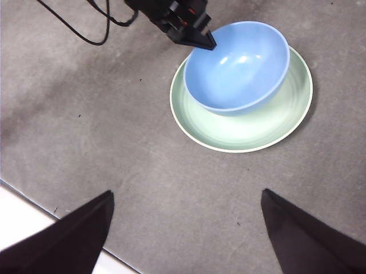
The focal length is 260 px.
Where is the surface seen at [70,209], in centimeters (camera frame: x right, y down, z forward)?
(-17.1, 10.8, 38.0)

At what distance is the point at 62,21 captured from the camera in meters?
0.545

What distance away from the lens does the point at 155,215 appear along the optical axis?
34.9 centimetres

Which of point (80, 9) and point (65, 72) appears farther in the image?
point (80, 9)

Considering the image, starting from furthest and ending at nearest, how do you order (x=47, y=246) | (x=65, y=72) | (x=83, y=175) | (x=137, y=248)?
(x=65, y=72), (x=83, y=175), (x=137, y=248), (x=47, y=246)

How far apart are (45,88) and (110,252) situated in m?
0.329

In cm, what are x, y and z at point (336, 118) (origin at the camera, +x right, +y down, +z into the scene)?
(20.0, -2.4, 34.6)

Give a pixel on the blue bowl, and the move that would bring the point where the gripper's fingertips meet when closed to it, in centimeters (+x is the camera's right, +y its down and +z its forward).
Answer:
[237, 65], offset (7.5, -13.8, 27.0)

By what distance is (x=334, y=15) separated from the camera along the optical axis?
16.13 inches

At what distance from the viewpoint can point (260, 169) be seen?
1.123 feet

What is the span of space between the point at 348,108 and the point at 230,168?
0.579ft

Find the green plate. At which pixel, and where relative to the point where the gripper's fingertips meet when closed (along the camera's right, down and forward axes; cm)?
(251, 128), offset (8.9, -4.0, 23.8)

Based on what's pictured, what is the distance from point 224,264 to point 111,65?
0.375 m

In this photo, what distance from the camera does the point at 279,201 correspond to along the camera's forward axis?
0.106 m

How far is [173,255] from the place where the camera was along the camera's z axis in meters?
0.324

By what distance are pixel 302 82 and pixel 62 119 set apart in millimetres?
390

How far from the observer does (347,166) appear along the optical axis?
321 millimetres

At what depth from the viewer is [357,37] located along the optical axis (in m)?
0.387

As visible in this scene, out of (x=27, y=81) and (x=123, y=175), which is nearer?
(x=123, y=175)
